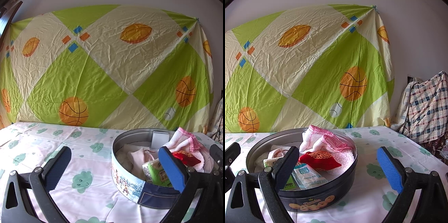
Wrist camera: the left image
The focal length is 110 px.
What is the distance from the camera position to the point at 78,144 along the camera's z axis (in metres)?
0.350

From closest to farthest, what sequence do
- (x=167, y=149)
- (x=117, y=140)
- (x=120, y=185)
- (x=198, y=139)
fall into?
(x=167, y=149)
(x=120, y=185)
(x=117, y=140)
(x=198, y=139)

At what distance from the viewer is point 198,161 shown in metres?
0.163

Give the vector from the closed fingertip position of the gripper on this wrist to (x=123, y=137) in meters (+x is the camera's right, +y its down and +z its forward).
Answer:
(0.032, 0.032, 0.164)

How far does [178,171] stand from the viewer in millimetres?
60

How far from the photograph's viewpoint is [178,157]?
176 mm

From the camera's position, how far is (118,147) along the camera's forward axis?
27.5 centimetres

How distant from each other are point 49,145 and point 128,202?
1.015 ft

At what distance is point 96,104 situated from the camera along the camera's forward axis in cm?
45.1

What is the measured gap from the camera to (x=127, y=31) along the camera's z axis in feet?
1.202

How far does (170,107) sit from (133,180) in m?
0.429

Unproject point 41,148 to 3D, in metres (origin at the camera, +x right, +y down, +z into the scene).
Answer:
(-0.242, 0.122, 0.289)

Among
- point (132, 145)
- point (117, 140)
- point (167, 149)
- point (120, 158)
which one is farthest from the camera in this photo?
point (132, 145)

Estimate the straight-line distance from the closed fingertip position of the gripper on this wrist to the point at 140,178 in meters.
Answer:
0.104

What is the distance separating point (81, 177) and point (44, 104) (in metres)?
0.411

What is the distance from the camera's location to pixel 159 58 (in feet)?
1.279

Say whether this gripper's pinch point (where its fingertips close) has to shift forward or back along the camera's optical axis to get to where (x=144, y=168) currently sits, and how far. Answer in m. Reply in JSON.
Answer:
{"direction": "forward", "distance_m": 0.036}

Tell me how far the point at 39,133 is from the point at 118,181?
0.409m

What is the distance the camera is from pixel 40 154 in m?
0.254

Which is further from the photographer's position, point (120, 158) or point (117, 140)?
point (117, 140)

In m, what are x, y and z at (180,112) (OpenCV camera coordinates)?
(0.354, 0.000, 0.453)

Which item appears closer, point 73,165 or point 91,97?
point 73,165

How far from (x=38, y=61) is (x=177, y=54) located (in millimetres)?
687

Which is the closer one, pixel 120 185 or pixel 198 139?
pixel 120 185

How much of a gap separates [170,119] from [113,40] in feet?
1.489

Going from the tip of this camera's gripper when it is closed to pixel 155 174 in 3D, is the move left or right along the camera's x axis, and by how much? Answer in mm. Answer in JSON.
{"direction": "right", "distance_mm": 71}

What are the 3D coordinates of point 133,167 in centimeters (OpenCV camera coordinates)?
(4.7, 11.8, 19.6)
